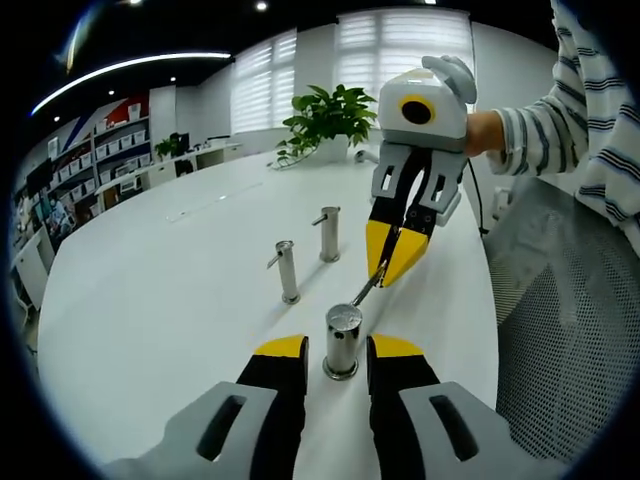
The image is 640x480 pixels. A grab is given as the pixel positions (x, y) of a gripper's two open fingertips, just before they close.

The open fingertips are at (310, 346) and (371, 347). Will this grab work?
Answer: Yes

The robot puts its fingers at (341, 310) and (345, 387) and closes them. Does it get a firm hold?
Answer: Yes

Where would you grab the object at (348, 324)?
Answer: [[296, 346], [383, 341]]

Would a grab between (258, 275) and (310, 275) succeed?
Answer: Yes

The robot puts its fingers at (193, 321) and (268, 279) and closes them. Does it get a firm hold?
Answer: No

